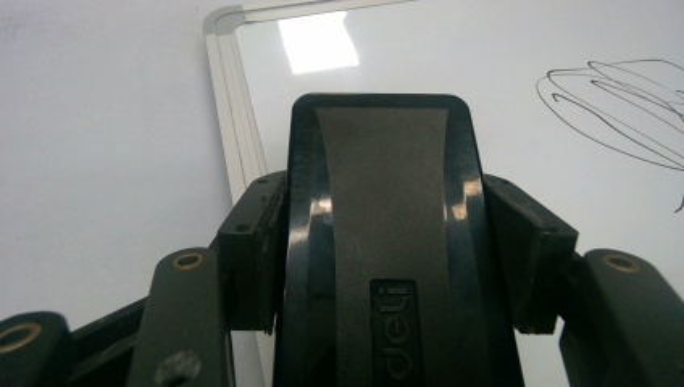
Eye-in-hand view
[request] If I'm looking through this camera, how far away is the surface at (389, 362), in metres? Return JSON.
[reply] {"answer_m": 0.068}
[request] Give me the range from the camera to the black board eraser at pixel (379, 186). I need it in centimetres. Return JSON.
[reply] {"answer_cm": 8.5}
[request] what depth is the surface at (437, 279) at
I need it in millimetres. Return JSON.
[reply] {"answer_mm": 75}
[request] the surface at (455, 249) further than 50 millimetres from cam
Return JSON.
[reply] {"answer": true}
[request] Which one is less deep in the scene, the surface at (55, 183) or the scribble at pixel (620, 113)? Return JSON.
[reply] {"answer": "surface at (55, 183)"}
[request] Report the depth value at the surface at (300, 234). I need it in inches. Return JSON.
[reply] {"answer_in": 3.2}
